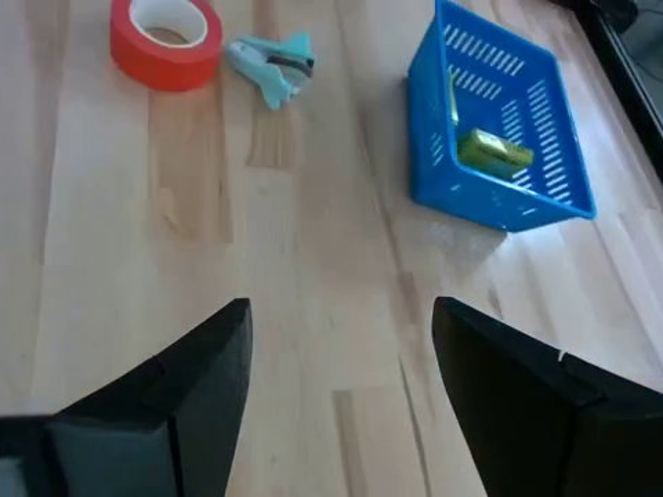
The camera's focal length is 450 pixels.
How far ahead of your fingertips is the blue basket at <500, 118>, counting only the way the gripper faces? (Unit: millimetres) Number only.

291

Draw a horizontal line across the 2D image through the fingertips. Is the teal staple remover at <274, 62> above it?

yes

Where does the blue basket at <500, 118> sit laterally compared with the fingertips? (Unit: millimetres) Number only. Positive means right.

145

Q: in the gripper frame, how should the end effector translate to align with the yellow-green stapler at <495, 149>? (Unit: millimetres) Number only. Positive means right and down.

116, -10

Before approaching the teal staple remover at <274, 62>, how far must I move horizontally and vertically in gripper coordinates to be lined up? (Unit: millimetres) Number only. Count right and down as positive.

-35, -66

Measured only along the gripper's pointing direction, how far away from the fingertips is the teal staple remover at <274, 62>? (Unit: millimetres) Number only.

213

